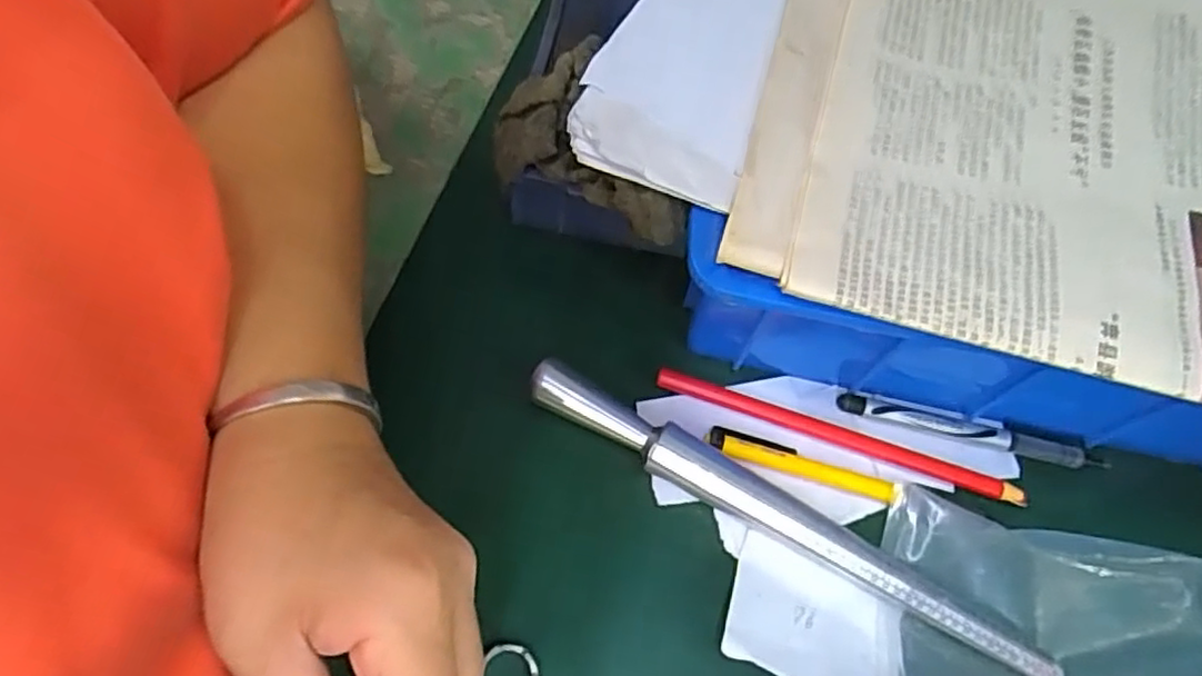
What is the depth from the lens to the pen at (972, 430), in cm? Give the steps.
Edges: (837, 395), (1108, 465)
True size parallel to the image plane ≈ 12.7 cm
Apparent size = √((1108 - 837)² + (465 - 395)²) = 280 px
Focal length ≈ 720 px
Distance from the camera = focal length · true size / apparent size = 720 · 12.7 / 280 = 32.7 cm
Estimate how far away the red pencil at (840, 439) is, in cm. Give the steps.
Edges: (657, 375), (1027, 498)
True size parallel to the image plane ≈ 17.5 cm
Apparent size = √((1027 - 657)² + (498 - 375)²) = 390 px
Distance from the camera = focal length · true size / apparent size = 720 · 17.5 / 390 = 32.3 cm
